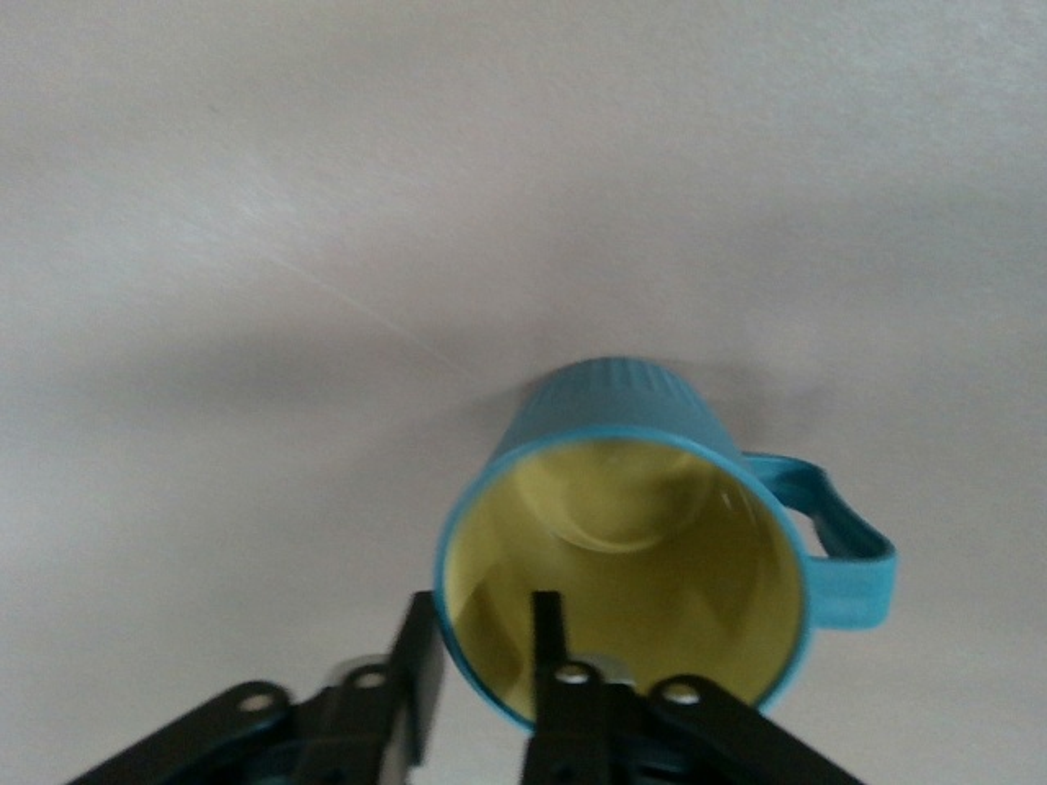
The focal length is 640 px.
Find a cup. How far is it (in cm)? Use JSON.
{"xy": [615, 499], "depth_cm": 22.3}
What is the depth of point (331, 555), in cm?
26.1
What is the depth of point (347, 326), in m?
0.232
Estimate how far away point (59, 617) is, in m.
0.292
